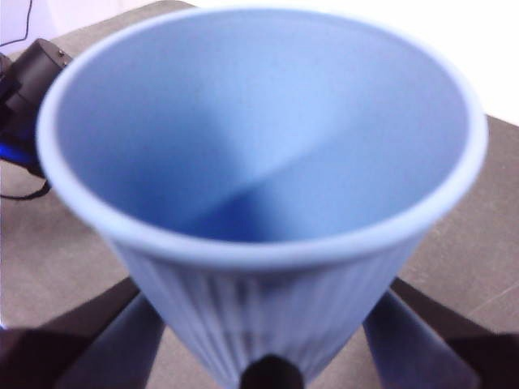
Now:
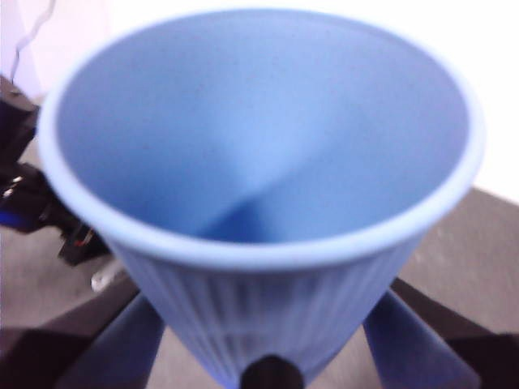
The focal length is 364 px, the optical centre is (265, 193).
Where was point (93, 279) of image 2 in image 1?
hidden
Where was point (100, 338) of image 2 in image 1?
on the gripper
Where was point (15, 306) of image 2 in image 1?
[44, 241]
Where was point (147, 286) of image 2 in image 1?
on the gripper
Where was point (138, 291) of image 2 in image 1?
on the gripper
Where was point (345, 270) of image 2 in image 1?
on the gripper
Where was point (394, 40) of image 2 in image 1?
moved
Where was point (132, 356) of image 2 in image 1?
on the gripper
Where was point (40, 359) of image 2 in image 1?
on the gripper
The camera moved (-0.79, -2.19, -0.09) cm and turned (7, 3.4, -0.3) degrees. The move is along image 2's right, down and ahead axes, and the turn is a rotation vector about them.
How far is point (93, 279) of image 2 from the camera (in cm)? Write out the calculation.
Match in image 1: hidden, so can't triangulate
Depth by eye ≈ 47.9 cm
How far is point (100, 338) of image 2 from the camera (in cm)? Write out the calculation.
Match in image 1: it moves with the camera, so can't triangulate
Depth by eye ≈ 7.8 cm
